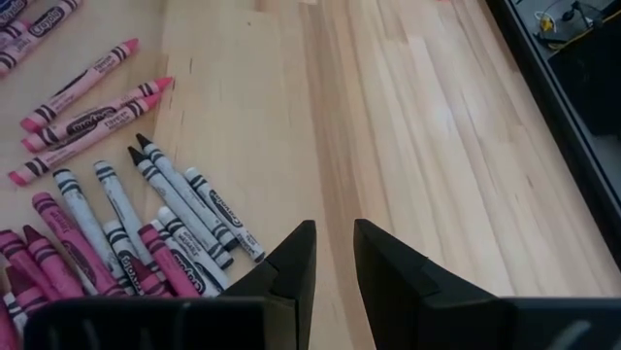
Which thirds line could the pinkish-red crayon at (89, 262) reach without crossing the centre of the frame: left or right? Left
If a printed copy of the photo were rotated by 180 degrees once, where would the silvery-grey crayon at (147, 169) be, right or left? Right
